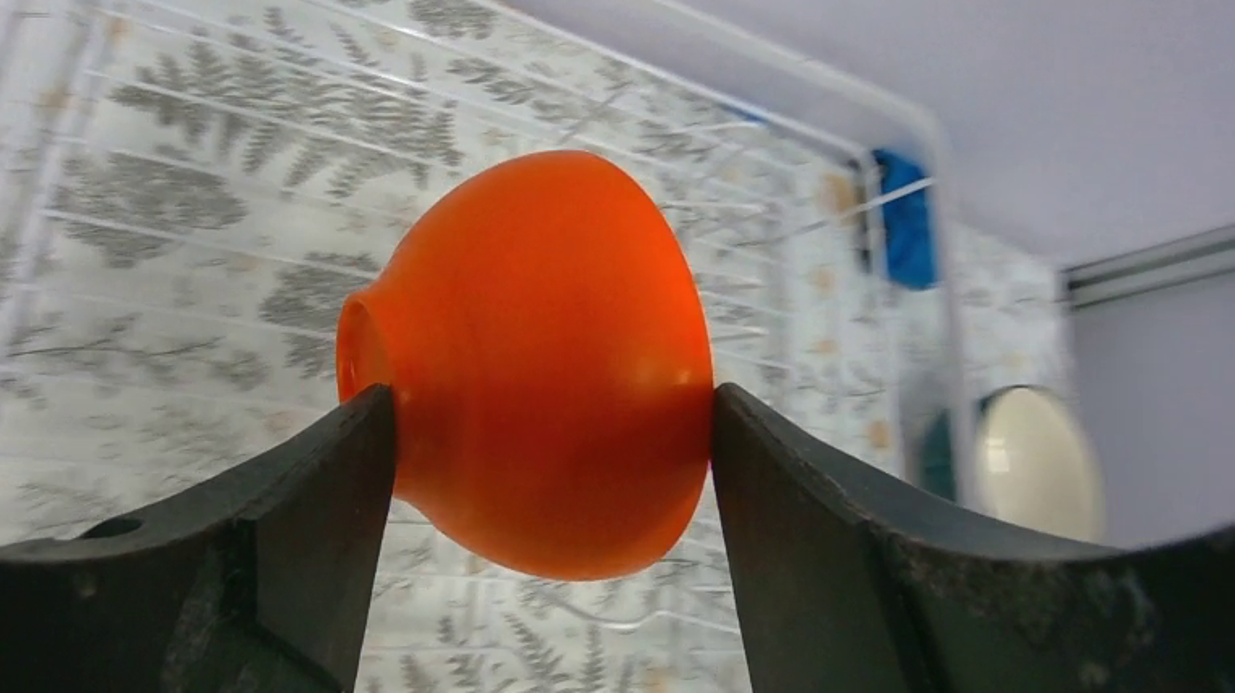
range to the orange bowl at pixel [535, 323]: 12.9 cm
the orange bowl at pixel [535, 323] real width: 6.9 cm
